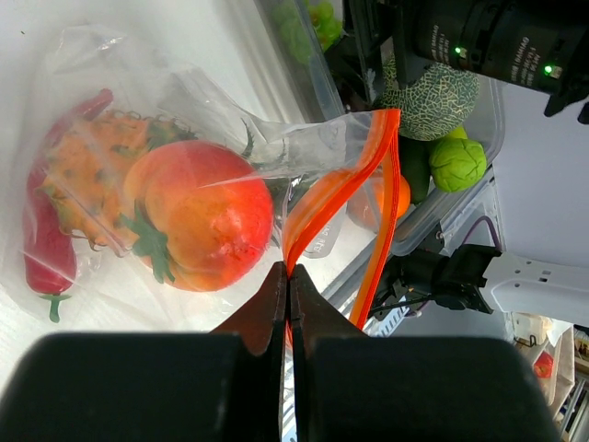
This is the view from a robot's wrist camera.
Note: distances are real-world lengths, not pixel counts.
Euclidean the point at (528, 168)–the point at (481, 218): 4.9 inches.
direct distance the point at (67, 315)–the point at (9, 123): 6.2 inches.
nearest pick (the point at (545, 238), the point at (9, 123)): The point at (9, 123).
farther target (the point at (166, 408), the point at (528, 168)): The point at (528, 168).
